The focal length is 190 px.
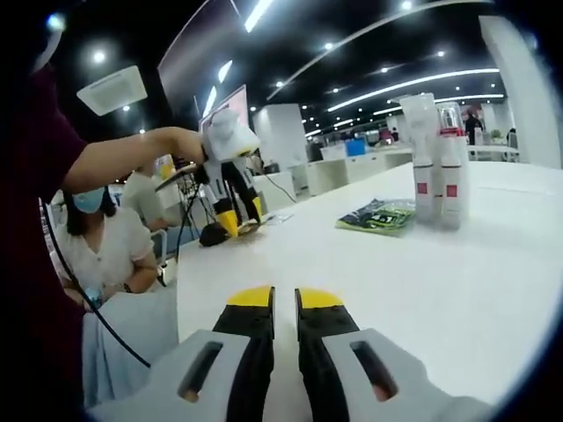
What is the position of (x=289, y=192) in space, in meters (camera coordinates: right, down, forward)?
(0.053, -0.171, 2.139)

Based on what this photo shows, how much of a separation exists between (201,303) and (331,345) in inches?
6.38

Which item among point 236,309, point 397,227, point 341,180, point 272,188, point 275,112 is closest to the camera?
point 236,309

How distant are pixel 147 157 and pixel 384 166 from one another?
2.664 meters

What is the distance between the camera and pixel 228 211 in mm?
291

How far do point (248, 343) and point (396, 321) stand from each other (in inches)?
4.13

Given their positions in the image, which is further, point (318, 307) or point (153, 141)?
point (153, 141)

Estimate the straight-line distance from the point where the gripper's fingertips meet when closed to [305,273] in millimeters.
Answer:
65

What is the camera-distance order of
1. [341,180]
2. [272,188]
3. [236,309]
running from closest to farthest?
[236,309] < [272,188] < [341,180]

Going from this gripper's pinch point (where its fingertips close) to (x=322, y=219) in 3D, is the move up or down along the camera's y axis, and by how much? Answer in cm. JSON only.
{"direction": "up", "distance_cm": 3.2}

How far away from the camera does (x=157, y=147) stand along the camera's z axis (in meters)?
0.254

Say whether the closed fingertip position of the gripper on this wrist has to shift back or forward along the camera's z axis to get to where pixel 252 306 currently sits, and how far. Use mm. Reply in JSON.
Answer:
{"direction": "back", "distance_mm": 41}

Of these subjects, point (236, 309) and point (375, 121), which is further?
point (375, 121)

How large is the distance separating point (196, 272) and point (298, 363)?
0.677 ft

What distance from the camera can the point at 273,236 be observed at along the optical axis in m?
0.316

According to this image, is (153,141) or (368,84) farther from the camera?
(368,84)

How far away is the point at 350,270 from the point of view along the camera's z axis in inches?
6.87

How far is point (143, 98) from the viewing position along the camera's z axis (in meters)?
1.919

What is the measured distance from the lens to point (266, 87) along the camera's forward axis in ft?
11.853

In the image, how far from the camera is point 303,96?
4.393 m

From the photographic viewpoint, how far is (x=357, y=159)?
2.706 m

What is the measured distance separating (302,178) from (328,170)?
973 mm

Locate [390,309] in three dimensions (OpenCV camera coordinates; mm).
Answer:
(79, 78, 108)

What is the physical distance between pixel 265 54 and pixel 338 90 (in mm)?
2559

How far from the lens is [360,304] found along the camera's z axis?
0.125m

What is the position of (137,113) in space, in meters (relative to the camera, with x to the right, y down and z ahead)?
(-2.771, -1.750, 2.334)

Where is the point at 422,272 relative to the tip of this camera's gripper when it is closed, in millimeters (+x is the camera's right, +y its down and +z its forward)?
(116, 6, 2)
